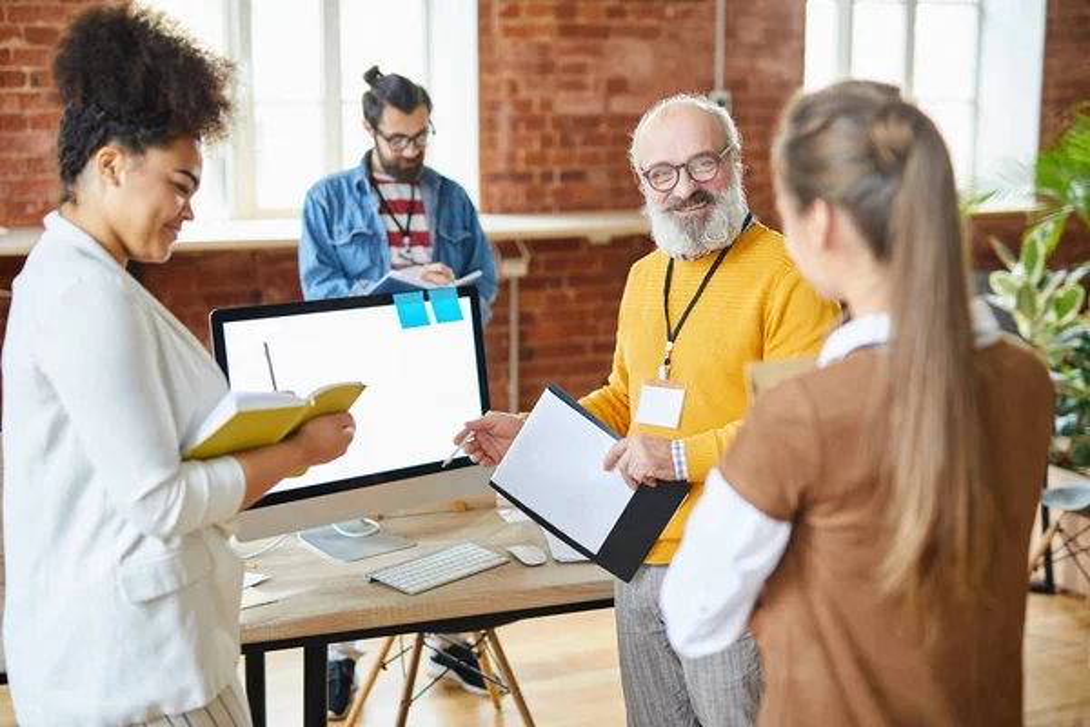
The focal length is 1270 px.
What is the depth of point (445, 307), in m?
2.436
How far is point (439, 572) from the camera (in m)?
2.334
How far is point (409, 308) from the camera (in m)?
2.398
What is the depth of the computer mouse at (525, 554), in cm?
241.4
